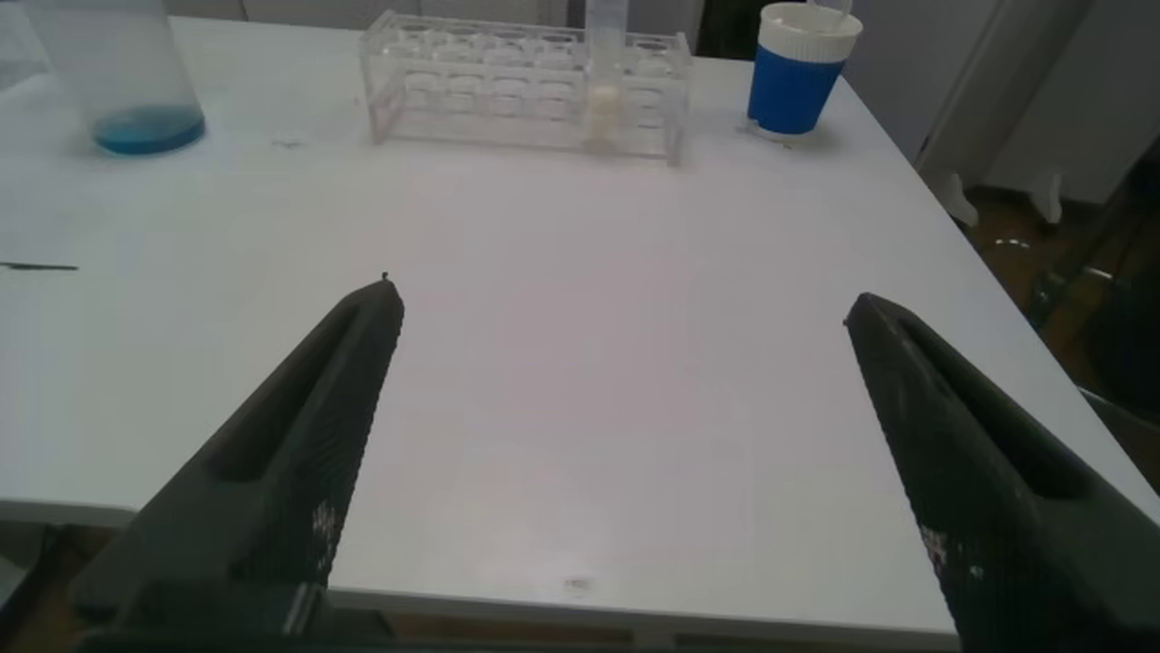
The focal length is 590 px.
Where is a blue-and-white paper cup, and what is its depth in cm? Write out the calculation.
Position in the image: (807, 37)
Edge pixels: (754, 66), (836, 78)
Size in the image = √((836 − 754)² + (78 − 66)²) = 83 px
Actual size ≈ 6.4 cm
Depth = focal length × actual size / size in the image = 590 × 6.4 / 83 = 45.5 cm
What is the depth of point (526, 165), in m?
0.439
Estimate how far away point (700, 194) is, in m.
0.424
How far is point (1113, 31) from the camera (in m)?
1.464
